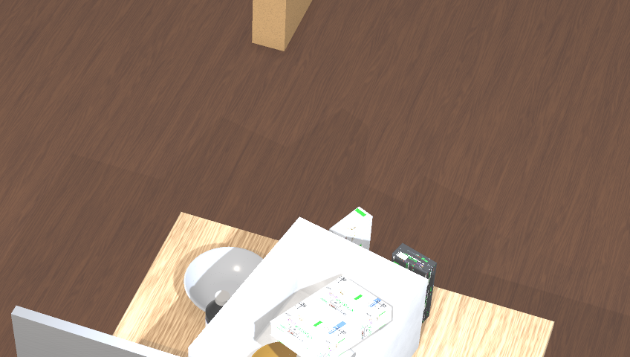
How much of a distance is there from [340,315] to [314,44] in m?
2.064

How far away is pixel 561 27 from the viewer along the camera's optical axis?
527.6 centimetres

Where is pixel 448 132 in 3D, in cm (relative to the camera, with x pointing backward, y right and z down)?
(-492.4, 40.1, -13.7)

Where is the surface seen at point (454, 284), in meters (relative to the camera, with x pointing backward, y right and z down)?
(-4.518, 0.384, 0.292)

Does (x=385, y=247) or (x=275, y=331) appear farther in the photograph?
(x=385, y=247)

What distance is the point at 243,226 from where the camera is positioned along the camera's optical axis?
4.632 metres

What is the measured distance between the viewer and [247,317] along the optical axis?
3.303 meters

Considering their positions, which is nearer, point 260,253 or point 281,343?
point 281,343

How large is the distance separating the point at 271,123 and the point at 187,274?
1.517 meters

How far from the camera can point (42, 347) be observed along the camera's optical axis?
2.868 m

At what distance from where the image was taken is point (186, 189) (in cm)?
472.1

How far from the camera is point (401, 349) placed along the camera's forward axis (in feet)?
10.806

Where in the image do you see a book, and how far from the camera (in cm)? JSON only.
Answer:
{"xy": [330, 320], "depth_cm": 321.6}

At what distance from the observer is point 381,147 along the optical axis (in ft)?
15.976

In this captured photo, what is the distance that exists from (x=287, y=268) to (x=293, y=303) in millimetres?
110

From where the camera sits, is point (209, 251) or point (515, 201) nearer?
point (209, 251)

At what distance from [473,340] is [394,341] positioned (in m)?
0.273

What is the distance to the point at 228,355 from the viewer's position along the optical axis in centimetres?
329.6
